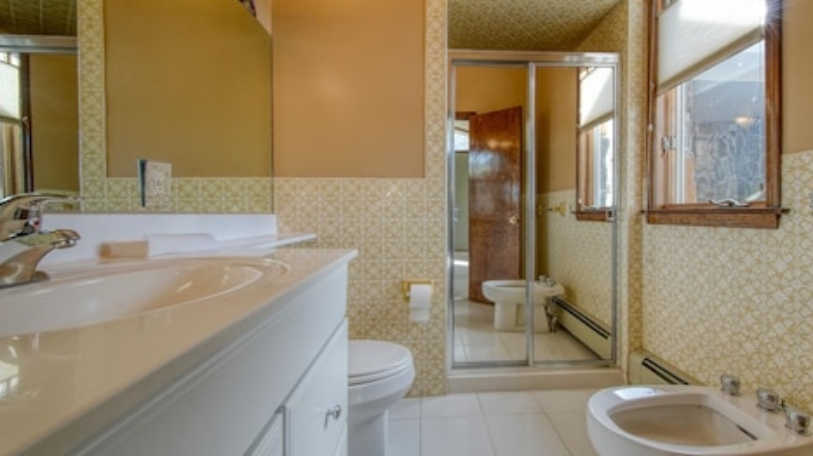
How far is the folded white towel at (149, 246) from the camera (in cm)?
117.5
